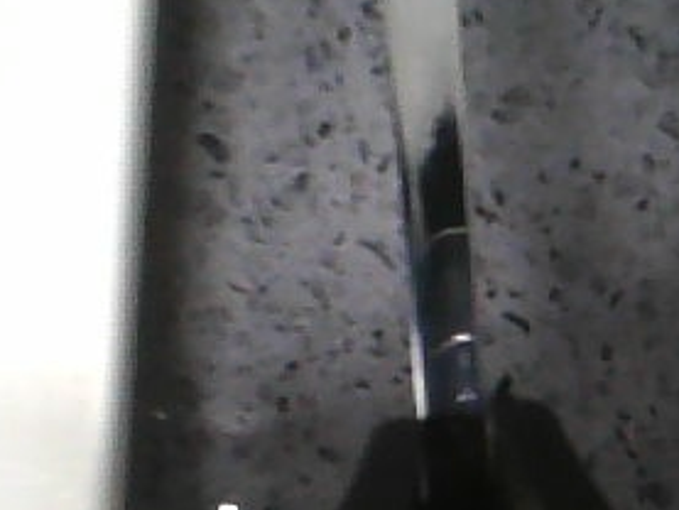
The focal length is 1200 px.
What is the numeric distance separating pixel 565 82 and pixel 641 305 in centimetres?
2.9

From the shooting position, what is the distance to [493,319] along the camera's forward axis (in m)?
0.149

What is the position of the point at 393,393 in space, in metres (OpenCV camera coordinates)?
(0.007, 0.017, 0.152)

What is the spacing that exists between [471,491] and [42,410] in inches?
2.78

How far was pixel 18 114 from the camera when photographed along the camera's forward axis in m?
0.156

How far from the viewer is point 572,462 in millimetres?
102

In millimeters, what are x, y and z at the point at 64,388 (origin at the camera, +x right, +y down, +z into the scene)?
(-34, 17, 157)

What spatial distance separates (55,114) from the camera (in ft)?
0.510

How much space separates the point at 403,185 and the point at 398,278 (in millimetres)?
12

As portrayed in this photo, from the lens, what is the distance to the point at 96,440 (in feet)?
0.506

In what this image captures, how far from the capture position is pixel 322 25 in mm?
151

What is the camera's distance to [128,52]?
0.152m

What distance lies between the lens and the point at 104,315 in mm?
154

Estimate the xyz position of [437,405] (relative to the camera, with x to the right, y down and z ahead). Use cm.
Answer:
(1.1, 1.6, 13.3)

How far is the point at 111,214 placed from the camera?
0.153m

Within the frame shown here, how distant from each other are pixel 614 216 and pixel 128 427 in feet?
0.218

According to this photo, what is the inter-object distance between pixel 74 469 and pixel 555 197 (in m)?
0.069

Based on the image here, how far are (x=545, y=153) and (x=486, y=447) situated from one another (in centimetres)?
4.7
